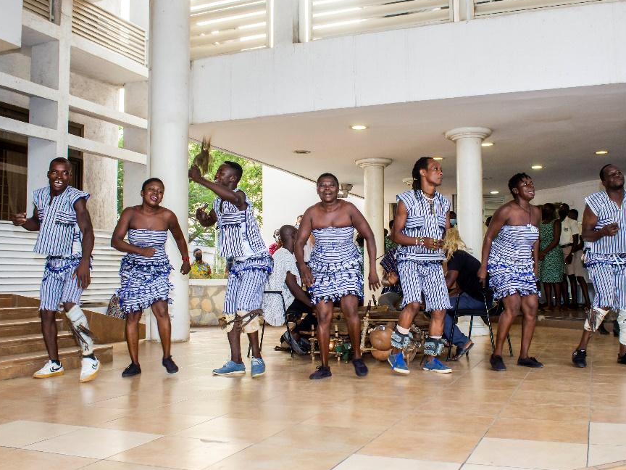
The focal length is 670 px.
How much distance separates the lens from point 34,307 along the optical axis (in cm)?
764

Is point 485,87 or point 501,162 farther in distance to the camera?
point 501,162

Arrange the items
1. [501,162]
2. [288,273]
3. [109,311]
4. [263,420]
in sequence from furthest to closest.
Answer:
[501,162] → [109,311] → [288,273] → [263,420]

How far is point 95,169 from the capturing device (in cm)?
1237

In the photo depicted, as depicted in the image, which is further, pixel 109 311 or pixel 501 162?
pixel 501 162

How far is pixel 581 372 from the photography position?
575 cm

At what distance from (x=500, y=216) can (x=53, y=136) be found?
6.59m

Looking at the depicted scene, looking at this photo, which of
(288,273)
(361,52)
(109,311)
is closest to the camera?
(288,273)

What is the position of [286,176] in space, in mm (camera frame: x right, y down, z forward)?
(-778, -1721, 19712)

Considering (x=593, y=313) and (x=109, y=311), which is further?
(x=109, y=311)

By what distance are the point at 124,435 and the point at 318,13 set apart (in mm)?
6713

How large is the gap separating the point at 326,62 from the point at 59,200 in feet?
13.8

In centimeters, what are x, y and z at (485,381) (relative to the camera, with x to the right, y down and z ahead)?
(138, 118, 533)

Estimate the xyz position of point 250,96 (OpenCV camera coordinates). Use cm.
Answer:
(-85, -187, 905)

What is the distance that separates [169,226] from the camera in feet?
19.4

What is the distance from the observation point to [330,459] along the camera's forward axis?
10.1ft

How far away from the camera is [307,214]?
5690 millimetres

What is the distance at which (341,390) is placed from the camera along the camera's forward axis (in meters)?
4.97

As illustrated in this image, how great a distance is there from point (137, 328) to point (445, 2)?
5.54m

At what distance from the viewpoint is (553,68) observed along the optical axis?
7578 mm

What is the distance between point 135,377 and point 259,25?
5.56m

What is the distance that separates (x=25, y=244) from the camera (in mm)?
9268

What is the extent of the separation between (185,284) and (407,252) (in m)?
4.14
